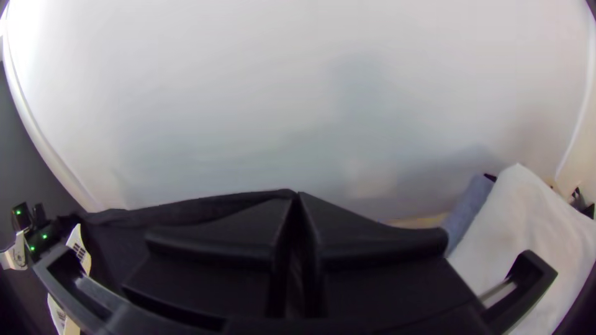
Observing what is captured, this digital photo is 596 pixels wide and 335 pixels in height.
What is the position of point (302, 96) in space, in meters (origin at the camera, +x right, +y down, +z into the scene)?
(0.004, -0.054, 0.249)

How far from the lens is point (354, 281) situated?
34 mm

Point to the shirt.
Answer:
(187, 209)

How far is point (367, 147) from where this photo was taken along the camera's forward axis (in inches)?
11.26

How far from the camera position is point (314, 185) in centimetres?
34.4

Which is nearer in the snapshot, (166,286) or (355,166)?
(166,286)

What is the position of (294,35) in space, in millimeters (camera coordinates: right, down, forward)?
(-4, -112, 203)

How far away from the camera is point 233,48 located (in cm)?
21.8

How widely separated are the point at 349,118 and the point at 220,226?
9.16 inches

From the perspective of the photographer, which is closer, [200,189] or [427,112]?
[427,112]

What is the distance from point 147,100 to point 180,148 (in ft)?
0.340

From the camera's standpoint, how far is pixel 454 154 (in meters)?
0.271

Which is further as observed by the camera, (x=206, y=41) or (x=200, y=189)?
(x=200, y=189)

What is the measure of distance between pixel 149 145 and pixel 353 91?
37.4 centimetres

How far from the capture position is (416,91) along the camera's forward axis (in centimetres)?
22.4

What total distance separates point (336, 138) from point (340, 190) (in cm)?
10.8

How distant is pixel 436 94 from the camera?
221mm

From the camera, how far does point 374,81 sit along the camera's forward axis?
225 millimetres
